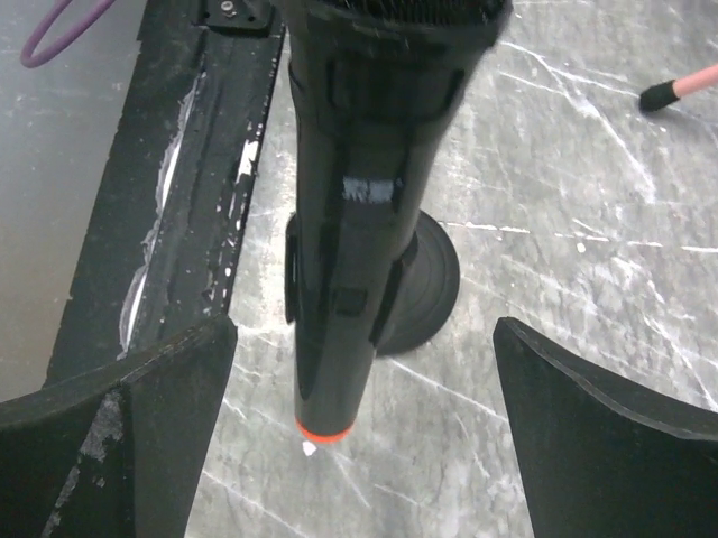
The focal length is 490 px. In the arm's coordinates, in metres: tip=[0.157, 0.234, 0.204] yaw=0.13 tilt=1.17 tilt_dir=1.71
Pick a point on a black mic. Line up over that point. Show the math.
Black mic: at (385, 53)
Where the gripper would land: (363, 338)
Gap right in the picture ≈ 0.009 m
Gap up in the picture ≈ 0.036 m
Picture right, in the arm's axes = (cos(yaw), sin(yaw)) = (cos(0.13), sin(0.13)) = (0.992, 0.130)
Picture up, in the arm's axes = (-sin(yaw), cos(yaw)) = (-0.130, 0.992)
Move = gap right × picture right + gap up × picture up = 0.009 × (0.992, 0.130) + 0.036 × (-0.130, 0.992) = (0.004, 0.037) m
Goal = tip + move = (0.157, 0.234) + (0.004, 0.037) = (0.161, 0.271) m
Distance to move = √(0.004² + 0.037²) = 0.037 m
Lined up to begin with (within 0.02 m)? 0.037 ≥ 0.02, so no
